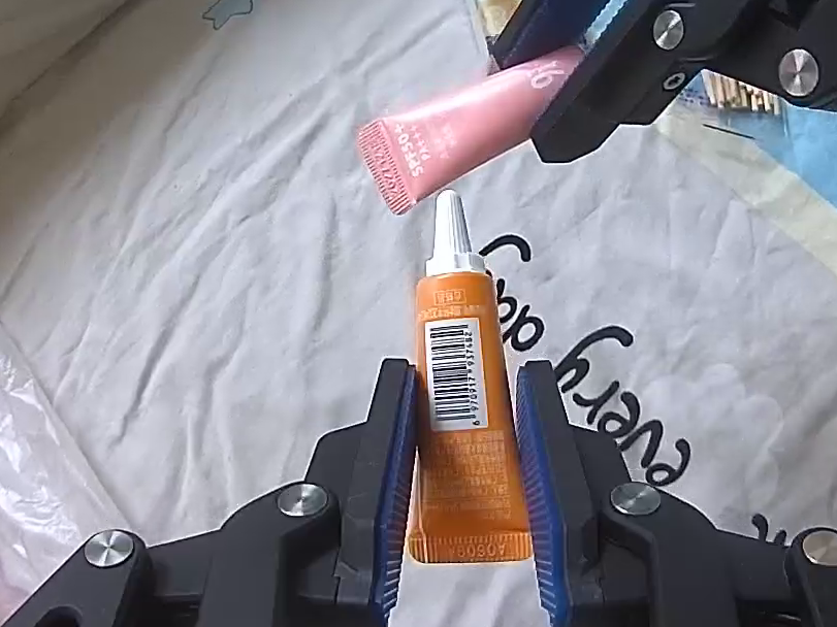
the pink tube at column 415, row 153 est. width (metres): 0.018
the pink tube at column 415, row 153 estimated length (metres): 0.056
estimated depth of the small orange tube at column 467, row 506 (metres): 0.109
